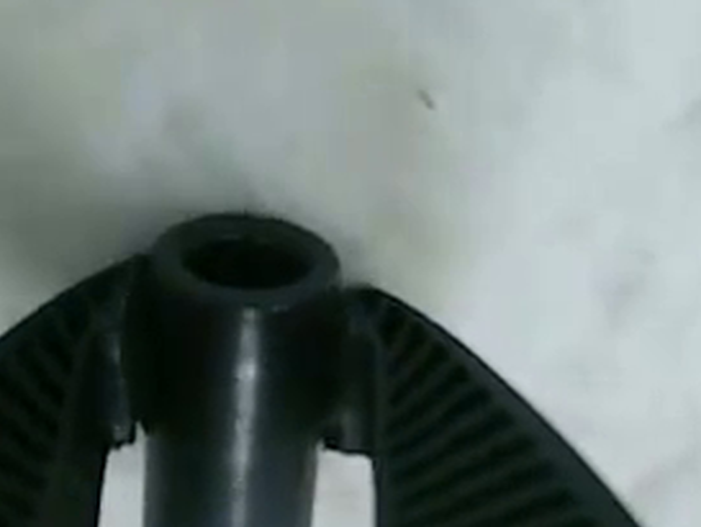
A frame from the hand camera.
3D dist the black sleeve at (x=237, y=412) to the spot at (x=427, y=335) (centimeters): 2.0
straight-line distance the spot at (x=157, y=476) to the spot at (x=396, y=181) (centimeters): 4.0
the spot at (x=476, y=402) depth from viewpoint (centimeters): 10.6
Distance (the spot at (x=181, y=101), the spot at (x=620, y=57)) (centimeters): 4.1
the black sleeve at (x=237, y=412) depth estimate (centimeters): 11.3
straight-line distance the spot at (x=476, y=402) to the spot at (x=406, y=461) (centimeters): 1.0
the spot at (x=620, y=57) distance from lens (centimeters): 10.8
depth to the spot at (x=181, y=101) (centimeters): 10.7
